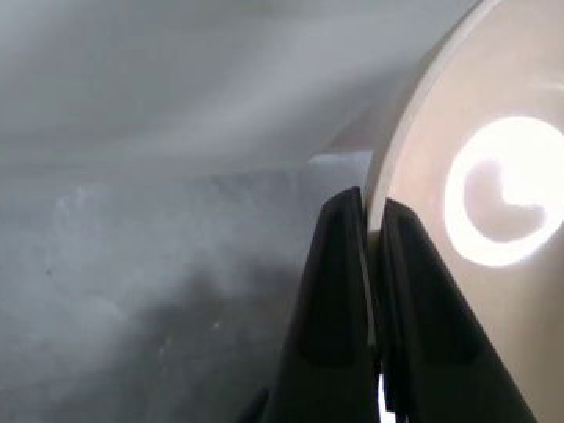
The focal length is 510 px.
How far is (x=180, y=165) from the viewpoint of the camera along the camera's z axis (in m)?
0.614

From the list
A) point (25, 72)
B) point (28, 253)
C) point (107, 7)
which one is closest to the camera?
point (107, 7)

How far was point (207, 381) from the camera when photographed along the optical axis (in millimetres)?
696

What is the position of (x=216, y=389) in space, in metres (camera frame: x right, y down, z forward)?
(-0.088, 0.243, 0.697)

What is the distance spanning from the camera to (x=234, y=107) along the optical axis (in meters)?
0.448

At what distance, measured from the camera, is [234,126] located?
0.497 metres

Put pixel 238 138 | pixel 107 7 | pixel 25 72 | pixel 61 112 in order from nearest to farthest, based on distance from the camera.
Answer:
pixel 107 7, pixel 25 72, pixel 61 112, pixel 238 138

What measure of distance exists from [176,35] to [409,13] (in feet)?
0.472

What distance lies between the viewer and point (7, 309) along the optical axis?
2.139 feet

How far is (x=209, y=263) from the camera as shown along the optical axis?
722 millimetres

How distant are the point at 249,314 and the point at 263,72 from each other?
1.392 feet

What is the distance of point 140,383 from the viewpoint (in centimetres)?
67.5

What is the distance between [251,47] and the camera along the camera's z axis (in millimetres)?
339

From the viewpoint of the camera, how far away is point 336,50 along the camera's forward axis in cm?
36.4

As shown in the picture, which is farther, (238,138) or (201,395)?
(201,395)

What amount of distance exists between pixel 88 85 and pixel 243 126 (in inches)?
6.84

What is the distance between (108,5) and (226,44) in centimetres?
8.2

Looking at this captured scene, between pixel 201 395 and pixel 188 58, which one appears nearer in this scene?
pixel 188 58

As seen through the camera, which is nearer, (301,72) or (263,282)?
(301,72)

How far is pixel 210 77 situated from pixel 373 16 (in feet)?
0.404

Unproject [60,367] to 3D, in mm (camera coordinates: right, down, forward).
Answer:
(-275, 195, 655)

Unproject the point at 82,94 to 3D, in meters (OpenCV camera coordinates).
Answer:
(-0.135, -0.079, 0.367)

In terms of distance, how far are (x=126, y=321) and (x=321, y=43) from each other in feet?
1.579
